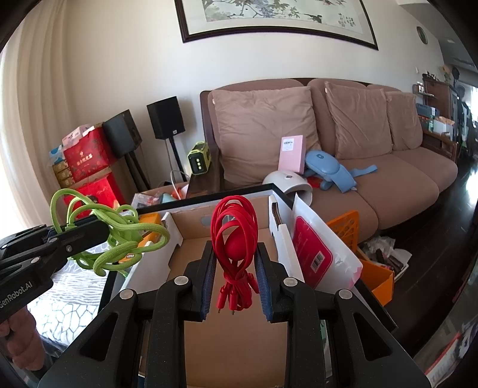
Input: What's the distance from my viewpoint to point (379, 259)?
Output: I'd estimate 635 mm.
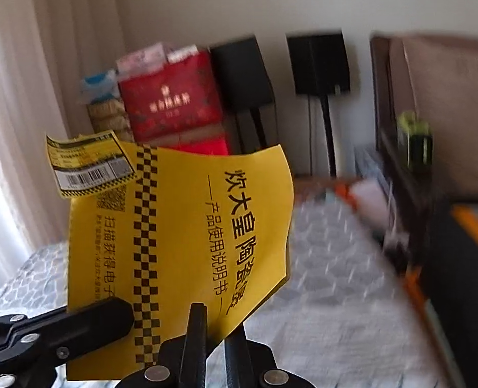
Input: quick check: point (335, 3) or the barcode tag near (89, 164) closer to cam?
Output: The barcode tag near (89, 164) is closer.
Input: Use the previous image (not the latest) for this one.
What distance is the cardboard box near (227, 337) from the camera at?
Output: I'd say 152 mm.
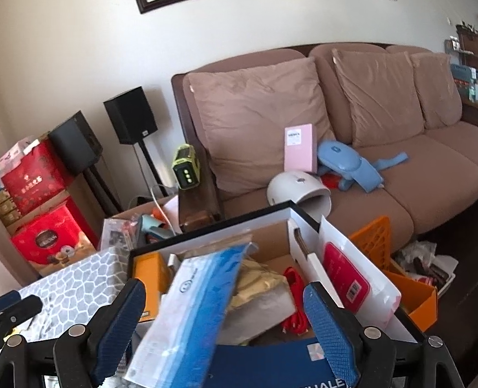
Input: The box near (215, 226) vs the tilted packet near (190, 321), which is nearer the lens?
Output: Should be the tilted packet.
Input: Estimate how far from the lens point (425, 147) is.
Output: It's roughly 896 mm from the lens.
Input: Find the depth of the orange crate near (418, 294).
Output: Maybe 434 mm.
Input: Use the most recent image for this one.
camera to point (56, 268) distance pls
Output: 756 mm, roughly.
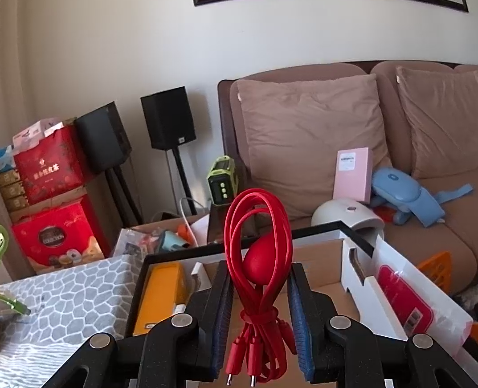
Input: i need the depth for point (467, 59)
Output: 1115 mm.
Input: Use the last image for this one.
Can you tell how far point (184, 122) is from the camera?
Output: Close to 1025 mm.
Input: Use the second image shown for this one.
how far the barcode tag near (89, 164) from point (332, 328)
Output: I'd say 236 mm.
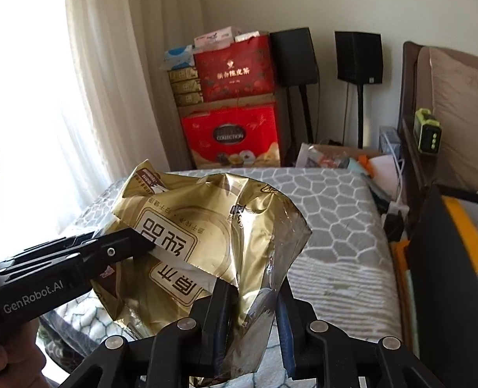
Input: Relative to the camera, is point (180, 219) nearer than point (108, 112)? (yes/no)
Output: yes
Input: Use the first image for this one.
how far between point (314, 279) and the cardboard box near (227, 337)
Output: Roughly 130 mm.
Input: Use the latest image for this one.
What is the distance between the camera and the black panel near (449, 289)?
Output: Close to 148 mm.
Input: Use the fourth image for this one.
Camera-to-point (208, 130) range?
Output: Roughly 1203 mm.
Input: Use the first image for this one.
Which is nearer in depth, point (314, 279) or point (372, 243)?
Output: Point (314, 279), it seems.
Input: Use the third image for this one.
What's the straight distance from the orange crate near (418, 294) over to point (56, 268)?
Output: Somewhere around 1244 mm.
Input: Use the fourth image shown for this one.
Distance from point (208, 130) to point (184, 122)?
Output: Straight line: 193 mm.
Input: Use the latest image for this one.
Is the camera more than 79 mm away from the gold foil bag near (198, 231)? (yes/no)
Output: yes
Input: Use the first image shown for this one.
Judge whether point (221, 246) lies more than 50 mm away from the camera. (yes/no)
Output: yes
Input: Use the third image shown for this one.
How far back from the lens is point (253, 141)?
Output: 890 mm, roughly.
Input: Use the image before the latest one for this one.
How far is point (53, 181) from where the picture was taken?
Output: The camera is 808 mm from point (53, 181).
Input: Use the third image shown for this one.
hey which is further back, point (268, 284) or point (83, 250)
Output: I'd go with point (83, 250).
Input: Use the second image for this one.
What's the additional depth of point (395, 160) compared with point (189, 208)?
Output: 550 mm farther.
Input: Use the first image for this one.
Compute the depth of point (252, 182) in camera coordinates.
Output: Looks like 847 mm.
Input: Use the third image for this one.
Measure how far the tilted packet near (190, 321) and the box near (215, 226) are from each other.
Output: About 195 mm apart.
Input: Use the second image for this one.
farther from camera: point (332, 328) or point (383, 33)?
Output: Point (383, 33) is farther.
